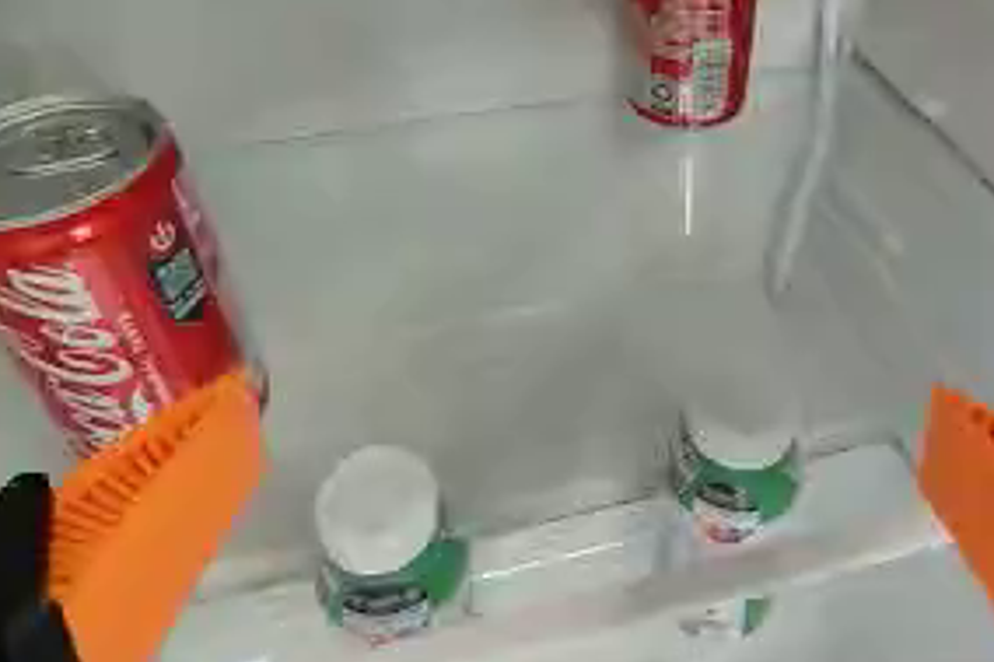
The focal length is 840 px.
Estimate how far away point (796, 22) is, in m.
0.434
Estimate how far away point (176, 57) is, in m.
0.365
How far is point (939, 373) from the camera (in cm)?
40.2
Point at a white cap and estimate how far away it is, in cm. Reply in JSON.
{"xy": [376, 502], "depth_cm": 28.2}
